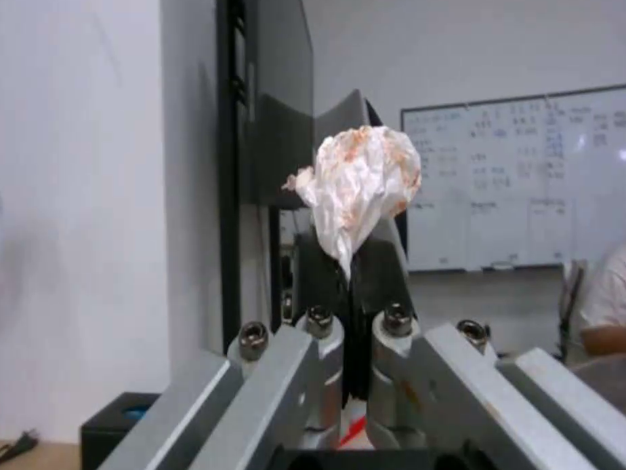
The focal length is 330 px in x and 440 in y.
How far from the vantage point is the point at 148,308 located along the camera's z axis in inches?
27.99

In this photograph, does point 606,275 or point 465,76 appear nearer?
point 606,275

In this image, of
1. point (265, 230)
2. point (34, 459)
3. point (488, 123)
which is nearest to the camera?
point (34, 459)

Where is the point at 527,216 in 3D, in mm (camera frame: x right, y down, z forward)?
(1671, -111, 2579)

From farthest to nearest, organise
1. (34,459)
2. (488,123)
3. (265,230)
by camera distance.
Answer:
(488,123) → (265,230) → (34,459)

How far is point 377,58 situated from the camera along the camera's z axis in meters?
2.73

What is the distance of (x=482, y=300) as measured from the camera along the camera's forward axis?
2.76m

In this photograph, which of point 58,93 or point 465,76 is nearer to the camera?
point 58,93

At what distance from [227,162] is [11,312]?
56.3 centimetres

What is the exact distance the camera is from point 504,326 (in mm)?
2761

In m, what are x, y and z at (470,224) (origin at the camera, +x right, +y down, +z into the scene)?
(1.240, -0.060, 2.611)

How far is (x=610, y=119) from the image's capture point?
2518 millimetres

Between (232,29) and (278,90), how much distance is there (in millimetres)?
142

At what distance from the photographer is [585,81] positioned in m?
2.56

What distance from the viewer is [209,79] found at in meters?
0.89

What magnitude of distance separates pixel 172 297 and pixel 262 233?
0.68 meters

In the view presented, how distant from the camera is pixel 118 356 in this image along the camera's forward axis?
723mm

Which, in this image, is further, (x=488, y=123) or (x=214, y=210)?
(x=488, y=123)

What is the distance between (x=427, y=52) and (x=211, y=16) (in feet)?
7.37

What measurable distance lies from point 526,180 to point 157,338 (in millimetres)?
2762

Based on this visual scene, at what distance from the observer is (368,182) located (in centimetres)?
11.9

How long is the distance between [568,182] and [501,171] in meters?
0.52

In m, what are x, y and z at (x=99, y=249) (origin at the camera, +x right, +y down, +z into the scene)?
(-0.472, 0.024, 0.721)
